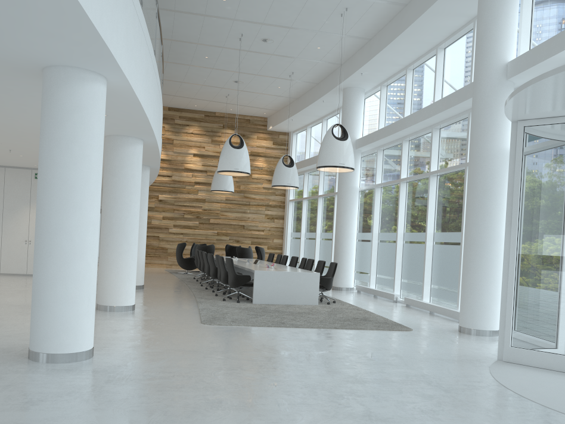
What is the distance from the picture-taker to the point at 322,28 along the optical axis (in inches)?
527

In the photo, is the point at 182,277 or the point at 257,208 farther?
the point at 257,208

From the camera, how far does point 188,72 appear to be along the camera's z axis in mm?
17467

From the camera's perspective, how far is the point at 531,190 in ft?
22.3

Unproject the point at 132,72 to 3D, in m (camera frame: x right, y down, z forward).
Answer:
(-1.74, -1.61, 6.24)

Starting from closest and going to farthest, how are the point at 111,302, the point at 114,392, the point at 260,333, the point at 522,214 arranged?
the point at 114,392, the point at 522,214, the point at 260,333, the point at 111,302

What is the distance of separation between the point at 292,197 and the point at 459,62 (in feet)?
39.3

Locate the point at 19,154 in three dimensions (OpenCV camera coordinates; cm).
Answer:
(-621, -135, 1255)

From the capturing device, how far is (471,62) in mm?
11010

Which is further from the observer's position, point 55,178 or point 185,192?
point 185,192

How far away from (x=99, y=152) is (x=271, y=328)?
3998 millimetres

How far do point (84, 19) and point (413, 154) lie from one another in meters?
10.6

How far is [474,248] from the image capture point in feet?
29.4

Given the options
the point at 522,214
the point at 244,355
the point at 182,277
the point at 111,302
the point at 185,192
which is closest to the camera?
the point at 244,355

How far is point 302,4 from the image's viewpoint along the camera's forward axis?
12136 mm

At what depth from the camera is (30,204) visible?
595 inches

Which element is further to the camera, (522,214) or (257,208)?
(257,208)

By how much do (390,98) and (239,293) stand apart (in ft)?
24.5

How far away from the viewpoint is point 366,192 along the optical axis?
1652 cm

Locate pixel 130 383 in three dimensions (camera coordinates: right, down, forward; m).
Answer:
(-1.43, 1.60, 4.85)

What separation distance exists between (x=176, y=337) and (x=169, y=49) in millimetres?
10587

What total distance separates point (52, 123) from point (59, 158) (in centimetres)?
38

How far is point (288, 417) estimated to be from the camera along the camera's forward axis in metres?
4.15
